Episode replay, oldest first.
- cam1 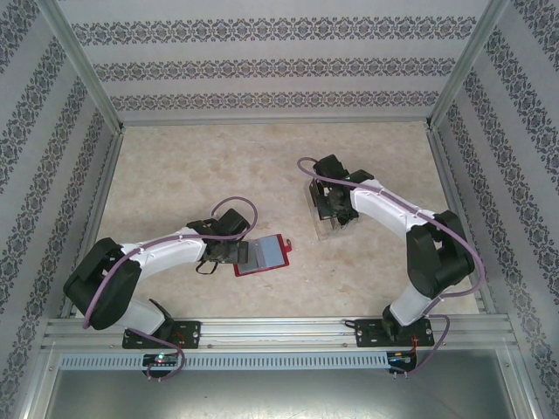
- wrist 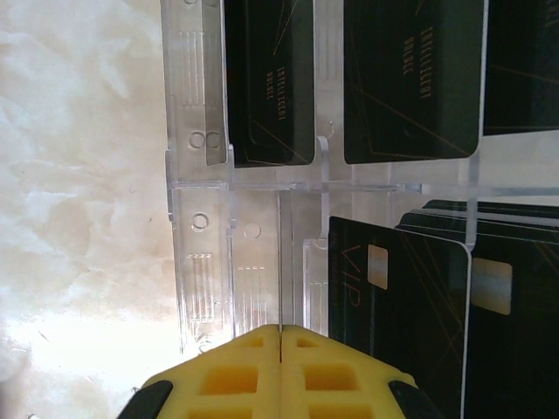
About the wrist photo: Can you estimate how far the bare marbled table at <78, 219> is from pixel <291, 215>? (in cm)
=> about 9.7 centimetres
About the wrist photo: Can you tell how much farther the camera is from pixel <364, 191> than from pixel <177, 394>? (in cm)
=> about 9.1 centimetres
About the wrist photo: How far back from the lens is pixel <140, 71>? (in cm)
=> about 15.0 centimetres
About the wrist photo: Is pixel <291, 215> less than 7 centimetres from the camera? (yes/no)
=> no
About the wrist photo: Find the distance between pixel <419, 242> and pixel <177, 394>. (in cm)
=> about 6.1 centimetres
